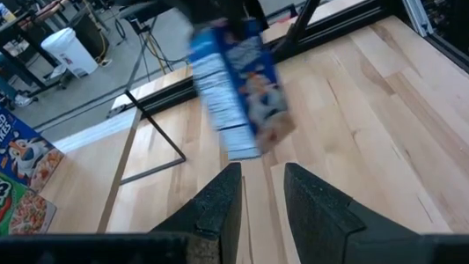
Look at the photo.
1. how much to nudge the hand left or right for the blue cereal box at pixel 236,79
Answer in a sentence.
Relative to the jaws, the side-to-side position of the blue cereal box at pixel 236,79 is 1.2 centimeters left.
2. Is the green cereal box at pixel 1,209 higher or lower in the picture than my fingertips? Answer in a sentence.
In the picture, the green cereal box at pixel 1,209 appears lower than the fingertips.
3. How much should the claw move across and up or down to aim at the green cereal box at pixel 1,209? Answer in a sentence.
To face the green cereal box at pixel 1,209 head-on, the hand should translate 25.9 centimeters left and 13.0 centimeters down.
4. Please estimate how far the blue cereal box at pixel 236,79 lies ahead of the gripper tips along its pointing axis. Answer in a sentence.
Ignoring sideways offset, the blue cereal box at pixel 236,79 is ahead of the fingertips along the approach axis by 15.2 centimeters.
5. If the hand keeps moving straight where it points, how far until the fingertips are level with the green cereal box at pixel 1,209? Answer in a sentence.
Along the gripper's pointing direction, the green cereal box at pixel 1,209 lies ahead of the fingertips by 15.1 centimeters.
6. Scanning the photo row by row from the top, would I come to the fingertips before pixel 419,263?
Yes.
